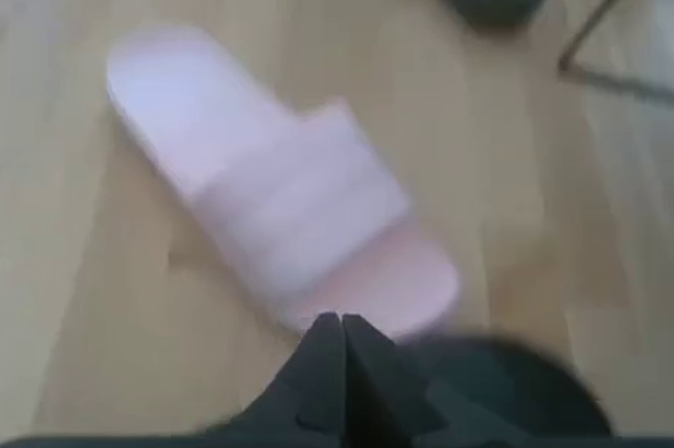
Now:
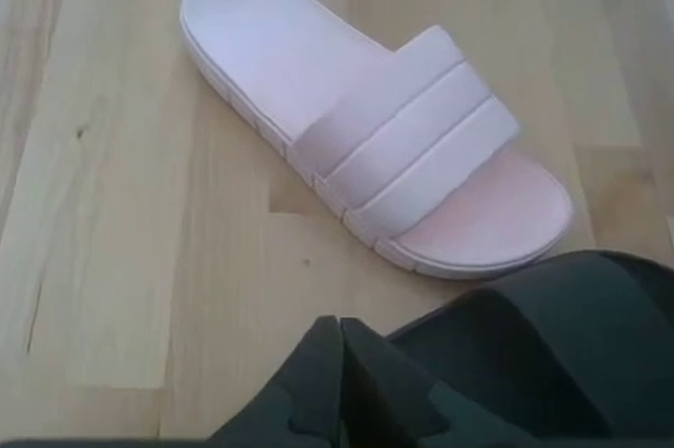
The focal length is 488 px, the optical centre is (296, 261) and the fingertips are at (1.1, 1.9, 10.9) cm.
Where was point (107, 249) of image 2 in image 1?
out of view
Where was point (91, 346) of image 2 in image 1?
out of view
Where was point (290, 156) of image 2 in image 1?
[194, 211]
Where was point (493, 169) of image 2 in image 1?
[388, 242]
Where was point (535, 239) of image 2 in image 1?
[418, 315]
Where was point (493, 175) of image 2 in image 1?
[387, 247]
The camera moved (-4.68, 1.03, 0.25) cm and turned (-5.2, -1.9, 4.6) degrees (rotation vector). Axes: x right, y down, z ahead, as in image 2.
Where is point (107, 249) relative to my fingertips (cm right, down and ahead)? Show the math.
Match in image 1: out of view, so can't triangulate
Estimated depth: about 25.1 cm
Right of the camera = (x - centre x) * depth / focal length = (107 - 296) * 25.1 / 488 = -9.7 cm
Down from the camera = (y - centre y) * depth / focal length = (249 - 261) * 25.1 / 488 = -0.6 cm
Offset = (right, down, depth) - fingertips = (-9.7, -0.6, 25.1) - (1.1, 1.9, 10.9) = (-10.8, -2.5, 14.2) cm
Between the fingers? no
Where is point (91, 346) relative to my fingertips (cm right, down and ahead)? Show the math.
Match in image 1: out of view, so can't triangulate
Estimated depth: about 23.3 cm
Right of the camera = (x - centre x) * depth / focal length = (91 - 296) * 23.3 / 488 = -9.8 cm
Down from the camera = (y - centre y) * depth / focal length = (346 - 261) * 23.3 / 488 = 4.1 cm
Offset = (right, down, depth) - fingertips = (-9.8, 4.1, 23.3) - (1.1, 1.9, 10.9) = (-10.9, 2.2, 12.4) cm
Between the fingers? no
